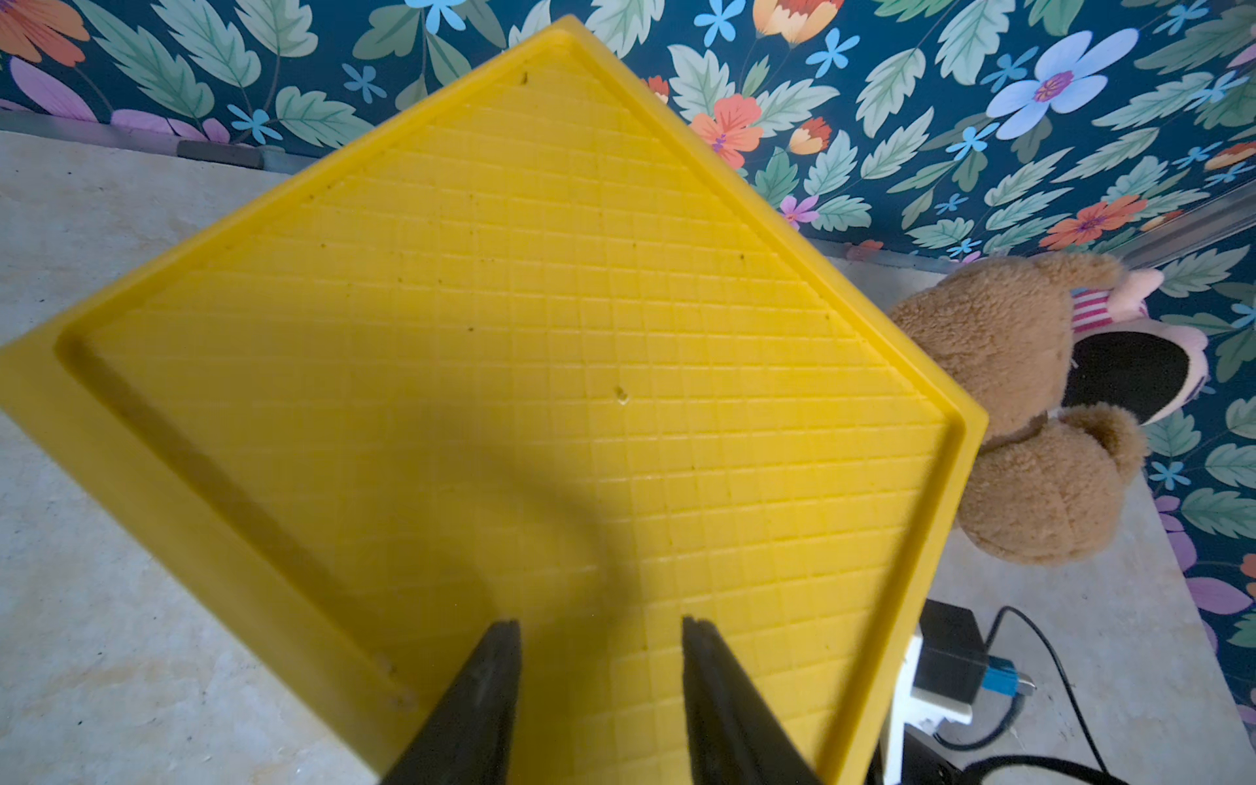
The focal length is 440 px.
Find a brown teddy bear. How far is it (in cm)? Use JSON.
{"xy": [1057, 464], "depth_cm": 33.4}
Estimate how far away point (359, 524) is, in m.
0.097
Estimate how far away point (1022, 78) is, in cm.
35.3
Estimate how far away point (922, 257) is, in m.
0.543
